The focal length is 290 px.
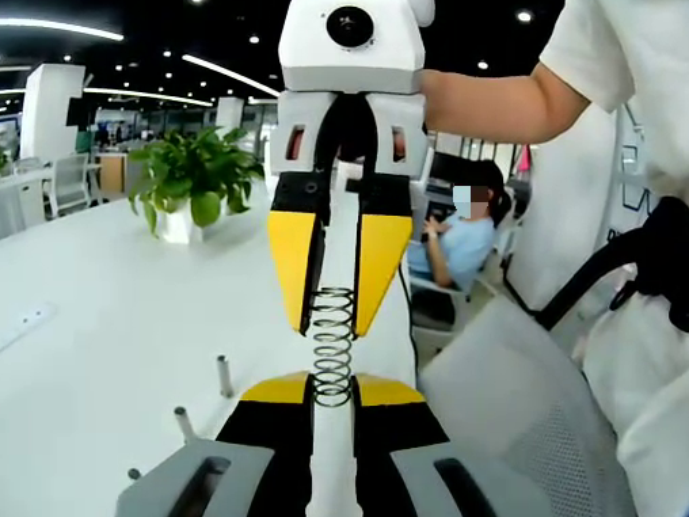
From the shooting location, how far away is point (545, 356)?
0.725ft

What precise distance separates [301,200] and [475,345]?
11.35 inches

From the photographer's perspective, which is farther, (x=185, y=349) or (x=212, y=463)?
(x=185, y=349)

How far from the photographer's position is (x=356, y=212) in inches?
49.07

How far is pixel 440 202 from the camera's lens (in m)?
2.574

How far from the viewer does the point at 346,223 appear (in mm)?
1051

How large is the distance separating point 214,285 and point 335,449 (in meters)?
0.377

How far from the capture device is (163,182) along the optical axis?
0.537m

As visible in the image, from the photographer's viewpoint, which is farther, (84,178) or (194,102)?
(194,102)

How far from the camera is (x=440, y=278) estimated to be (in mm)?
1083

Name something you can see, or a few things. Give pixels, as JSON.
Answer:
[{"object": "spring", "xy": [332, 339]}]

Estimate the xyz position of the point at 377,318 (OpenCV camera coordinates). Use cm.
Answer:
(6.0, 10.6, 50.1)

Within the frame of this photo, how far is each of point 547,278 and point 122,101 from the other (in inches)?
303.96

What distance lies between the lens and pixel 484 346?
11.63 inches

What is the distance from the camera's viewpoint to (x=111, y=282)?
418mm

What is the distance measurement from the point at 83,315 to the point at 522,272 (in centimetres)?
329.6

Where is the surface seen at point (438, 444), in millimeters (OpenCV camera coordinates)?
(25, 49, 61)

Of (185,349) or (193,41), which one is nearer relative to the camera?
(185,349)
